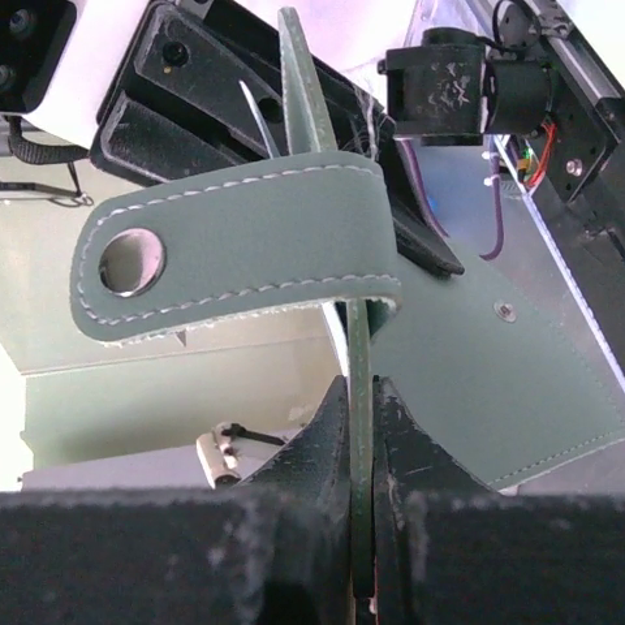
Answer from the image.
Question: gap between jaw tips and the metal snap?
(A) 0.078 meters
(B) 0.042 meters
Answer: A

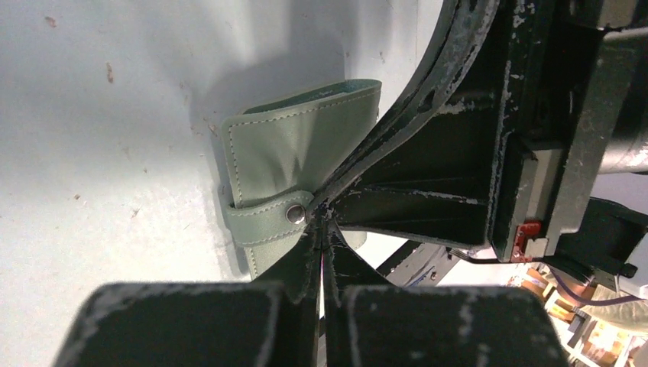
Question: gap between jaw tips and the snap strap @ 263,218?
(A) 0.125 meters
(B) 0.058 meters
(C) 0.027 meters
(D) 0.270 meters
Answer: C

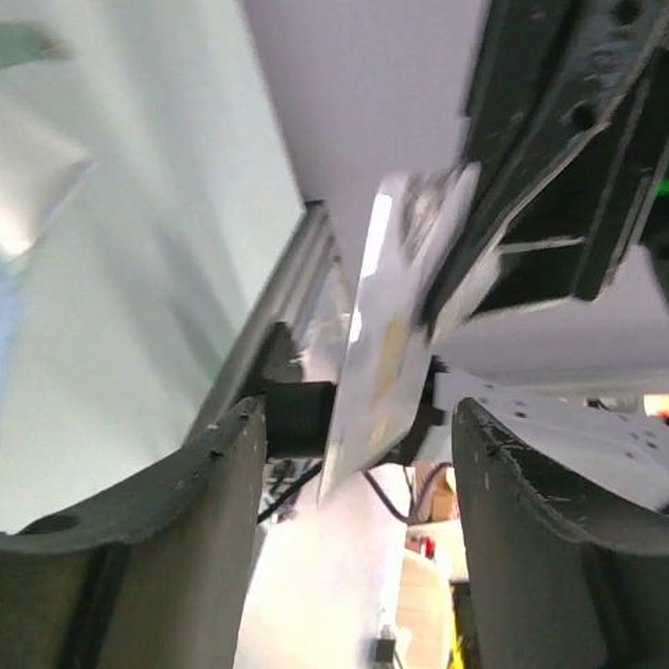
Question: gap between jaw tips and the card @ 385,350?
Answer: 0.018 meters

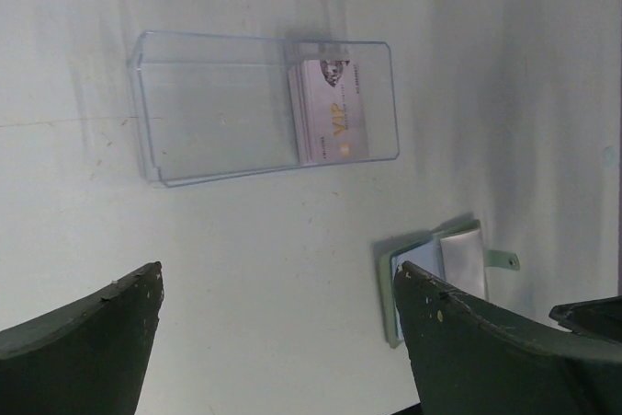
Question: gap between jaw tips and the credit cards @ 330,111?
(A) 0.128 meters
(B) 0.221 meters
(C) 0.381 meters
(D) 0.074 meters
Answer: B

